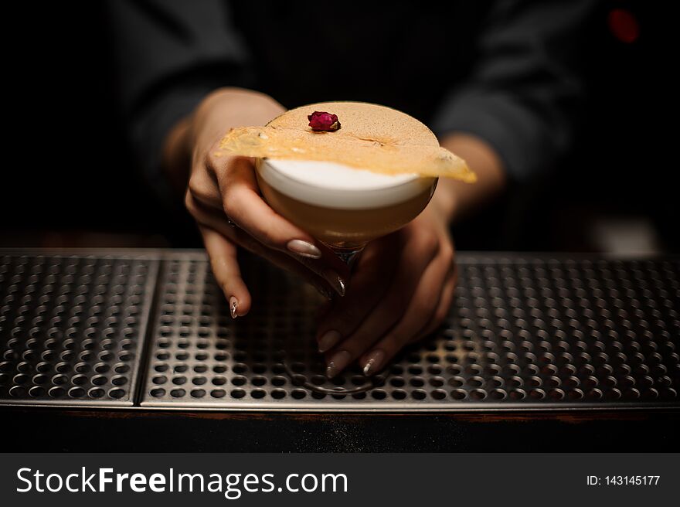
straight-line distance the point at x=28, y=374 to the cocktail glass at x=342, y=200: 23.0cm
farther target (the point at x=28, y=374, the point at x=562, y=288): the point at x=562, y=288
estimated depth of the point at x=592, y=435: 58.4cm
the cocktail glass depth estimate: 51.1cm
estimated depth of the point at x=254, y=413: 58.3cm
the point at x=254, y=413 to the point at x=562, y=288 straight line: 24.1cm
